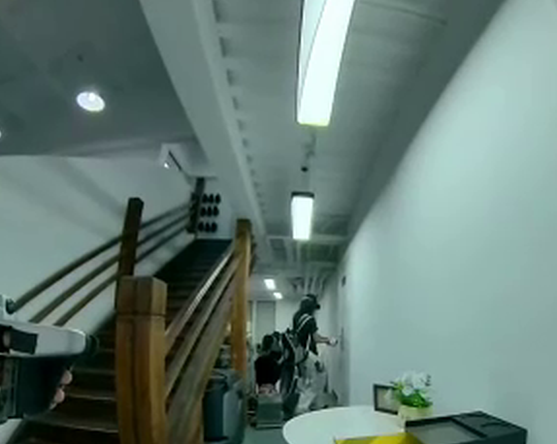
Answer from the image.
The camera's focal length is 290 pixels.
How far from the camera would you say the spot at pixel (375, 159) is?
The depth is 2.53 metres.

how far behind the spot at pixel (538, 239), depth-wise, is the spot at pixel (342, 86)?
1.32 metres farther.

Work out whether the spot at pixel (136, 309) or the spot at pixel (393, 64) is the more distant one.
It would be the spot at pixel (393, 64).

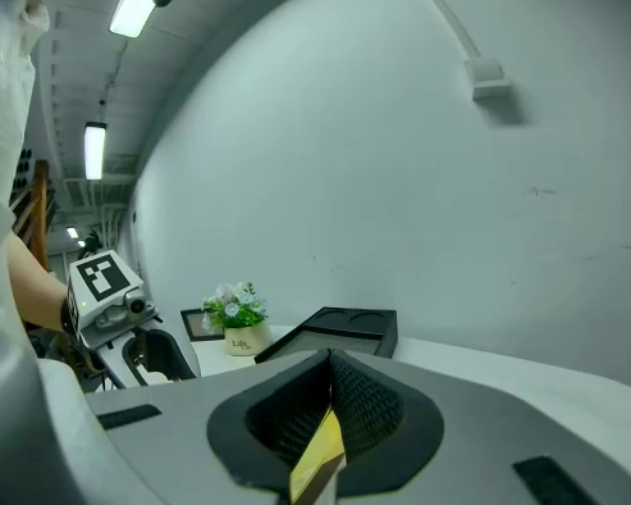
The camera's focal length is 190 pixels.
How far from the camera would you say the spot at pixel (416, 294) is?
The depth is 0.42 metres.

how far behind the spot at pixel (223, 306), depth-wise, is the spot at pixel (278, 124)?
0.14 metres farther.

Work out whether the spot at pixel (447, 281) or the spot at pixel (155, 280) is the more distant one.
It would be the spot at pixel (155, 280).

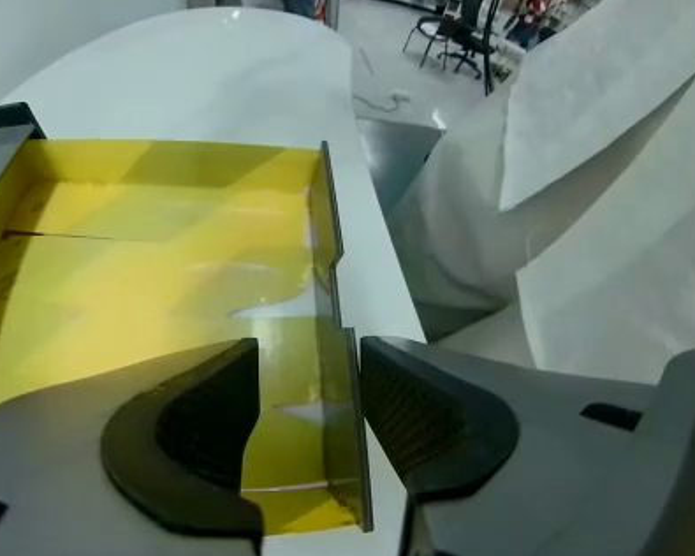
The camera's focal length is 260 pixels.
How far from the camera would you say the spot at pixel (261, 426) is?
The depth is 0.13 metres.

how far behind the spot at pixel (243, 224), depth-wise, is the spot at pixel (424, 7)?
2.61 metres farther.

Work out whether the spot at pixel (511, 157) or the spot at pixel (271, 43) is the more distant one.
It would be the spot at pixel (271, 43).

